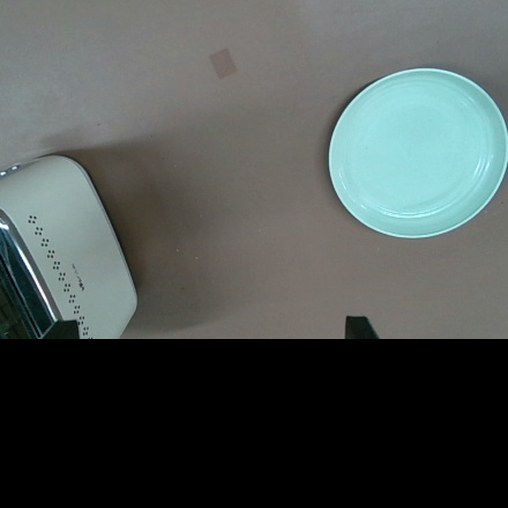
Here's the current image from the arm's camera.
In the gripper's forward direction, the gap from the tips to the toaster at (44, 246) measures 10.9 inches.
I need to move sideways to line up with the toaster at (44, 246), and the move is 7.4 inches left.
